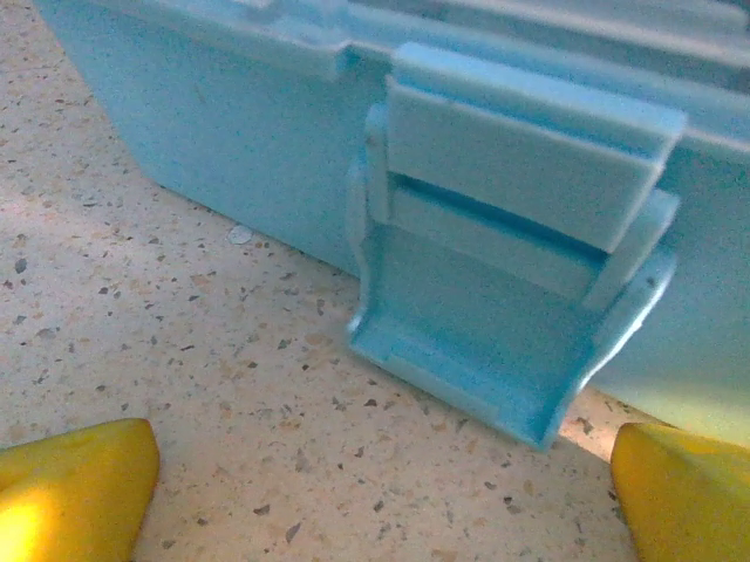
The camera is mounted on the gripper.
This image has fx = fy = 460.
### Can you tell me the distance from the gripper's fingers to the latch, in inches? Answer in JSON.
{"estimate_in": 2.2}

